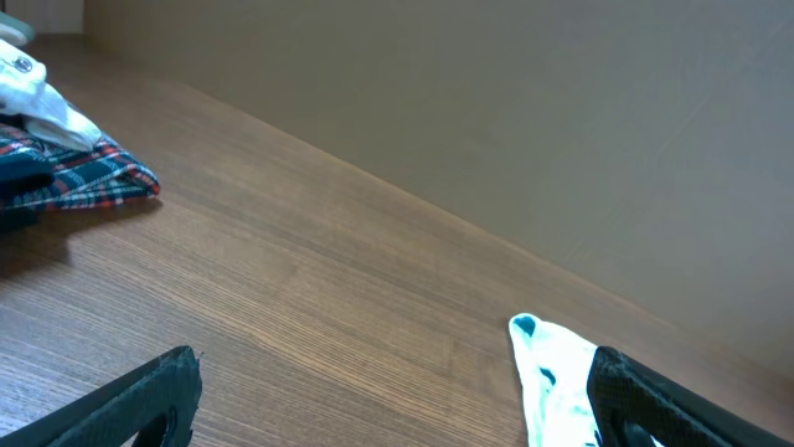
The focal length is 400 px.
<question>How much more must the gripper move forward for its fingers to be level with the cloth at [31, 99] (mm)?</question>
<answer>204 mm.</answer>
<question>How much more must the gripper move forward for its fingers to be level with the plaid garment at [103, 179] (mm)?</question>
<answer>229 mm.</answer>
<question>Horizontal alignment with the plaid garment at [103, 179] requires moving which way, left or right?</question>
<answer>Left.</answer>
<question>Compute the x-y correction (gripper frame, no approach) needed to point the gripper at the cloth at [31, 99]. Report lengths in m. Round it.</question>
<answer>Left: 0.24 m; up: 0.03 m.</answer>
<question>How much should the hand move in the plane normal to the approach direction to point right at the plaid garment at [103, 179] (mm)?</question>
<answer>Left: 234 mm; down: 35 mm.</answer>
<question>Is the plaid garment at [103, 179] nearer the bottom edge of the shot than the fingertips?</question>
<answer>No.</answer>
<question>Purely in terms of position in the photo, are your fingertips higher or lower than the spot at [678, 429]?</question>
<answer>Higher.</answer>
